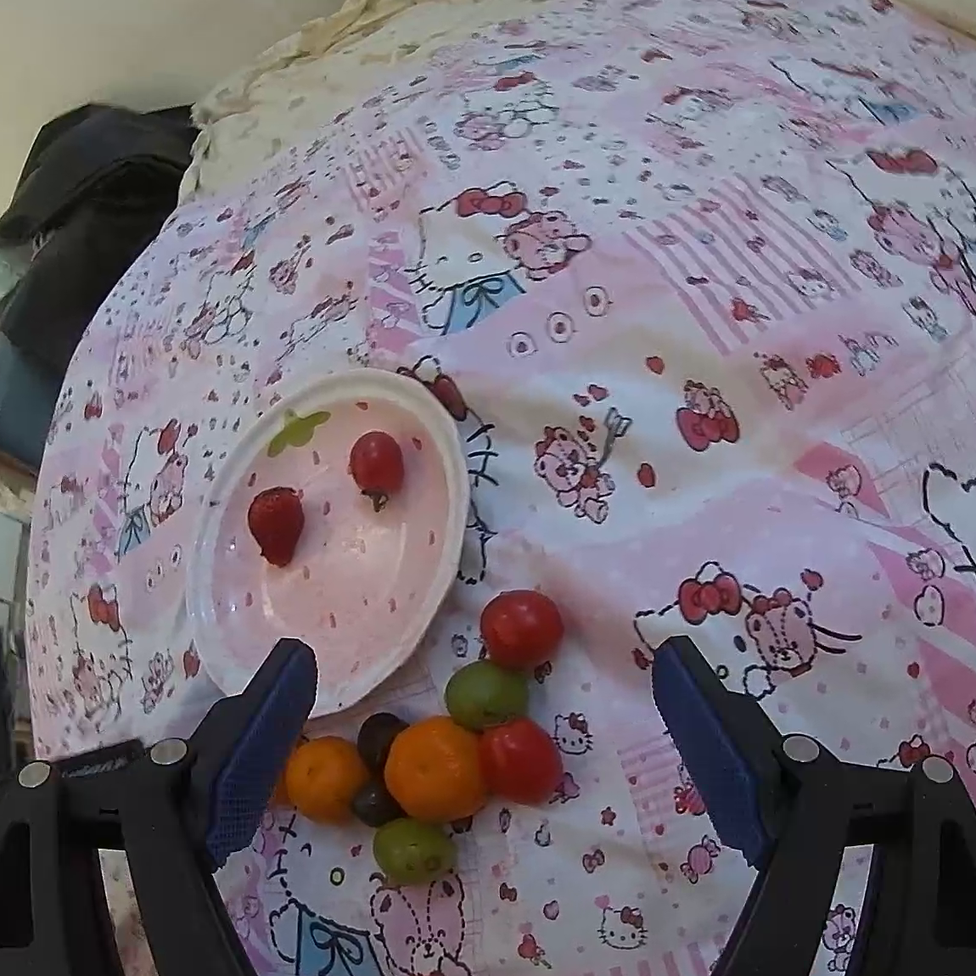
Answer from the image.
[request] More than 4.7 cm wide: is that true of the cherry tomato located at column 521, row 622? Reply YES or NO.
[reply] NO
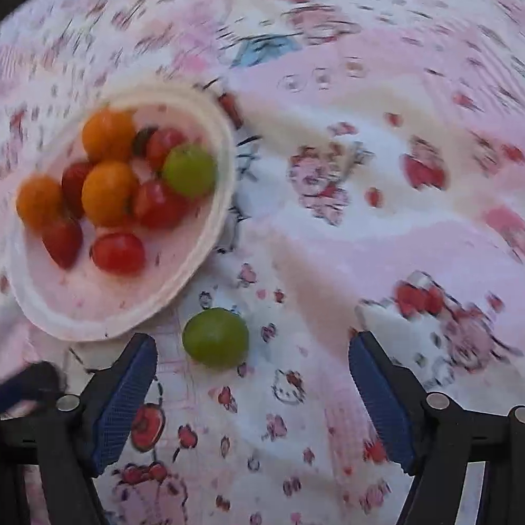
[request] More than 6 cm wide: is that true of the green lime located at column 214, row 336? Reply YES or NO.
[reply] NO
